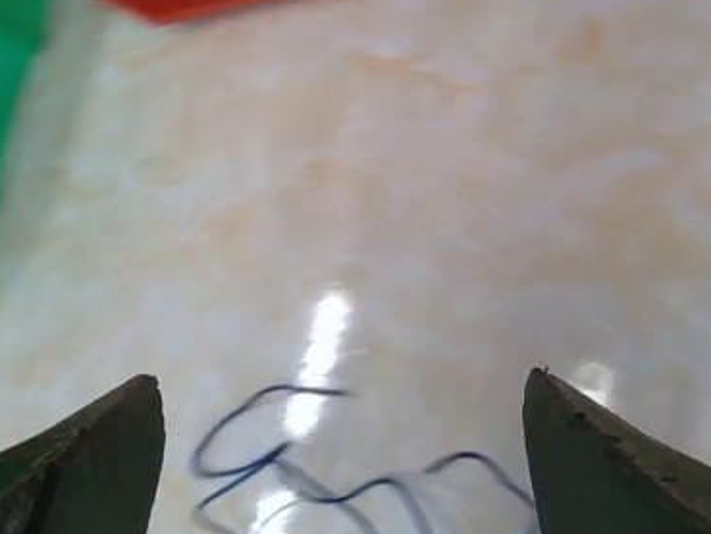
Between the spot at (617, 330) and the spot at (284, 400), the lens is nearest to the spot at (617, 330).
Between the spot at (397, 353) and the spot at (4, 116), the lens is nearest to the spot at (397, 353).
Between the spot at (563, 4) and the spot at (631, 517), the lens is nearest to the spot at (631, 517).
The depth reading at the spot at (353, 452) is 28.1 centimeters.
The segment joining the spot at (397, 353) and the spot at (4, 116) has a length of 25.9 centimeters.
